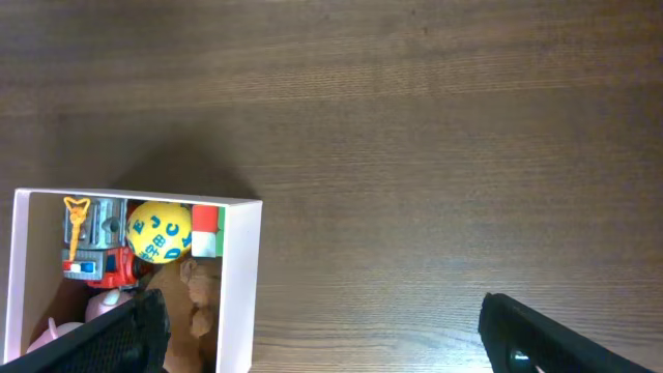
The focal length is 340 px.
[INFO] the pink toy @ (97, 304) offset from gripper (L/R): left by 23.0 centimeters
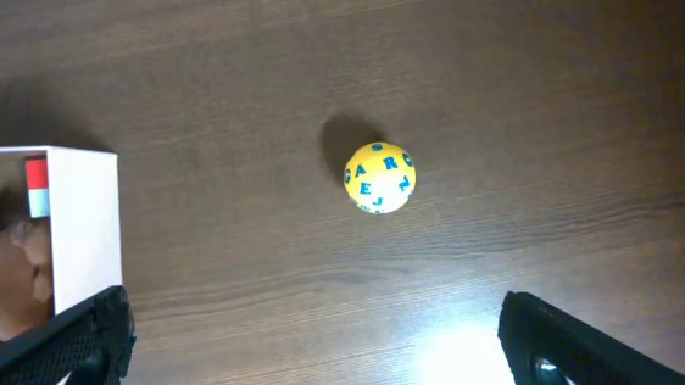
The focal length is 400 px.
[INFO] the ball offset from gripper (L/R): right by 4.9 centimeters
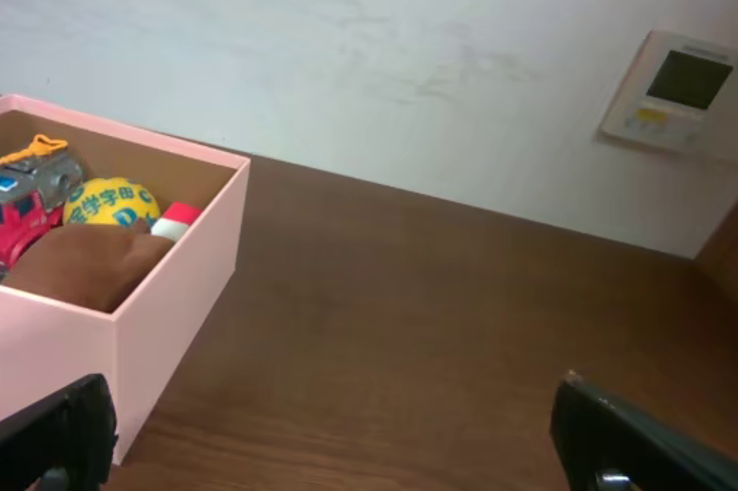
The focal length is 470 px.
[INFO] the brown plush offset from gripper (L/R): left by 13.7 centimeters
